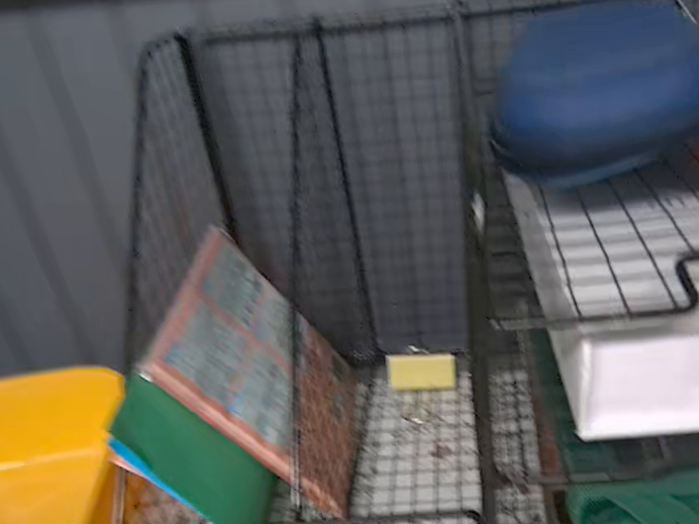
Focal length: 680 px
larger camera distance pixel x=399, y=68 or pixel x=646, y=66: Pixel x=399, y=68.
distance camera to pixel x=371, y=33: 45.8 cm.
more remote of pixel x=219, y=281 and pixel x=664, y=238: Pixel x=219, y=281.
